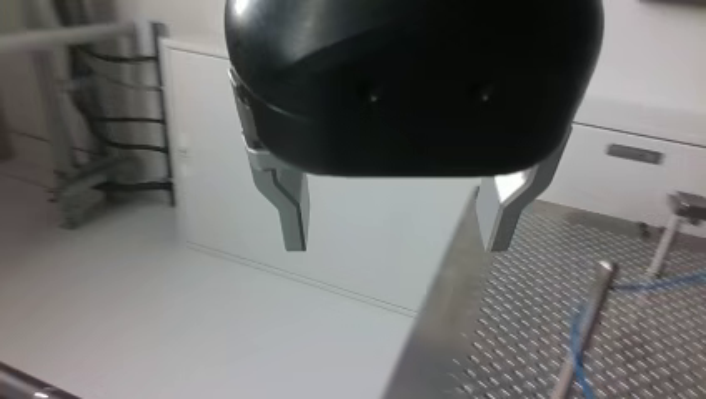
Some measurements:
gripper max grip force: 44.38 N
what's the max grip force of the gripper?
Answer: 44.38 N
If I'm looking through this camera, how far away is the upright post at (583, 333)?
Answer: Approx. 36cm.
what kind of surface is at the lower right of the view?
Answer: textured metal plate
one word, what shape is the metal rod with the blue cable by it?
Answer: cylindrical
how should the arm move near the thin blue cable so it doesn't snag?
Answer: slowly, keeping clear of it
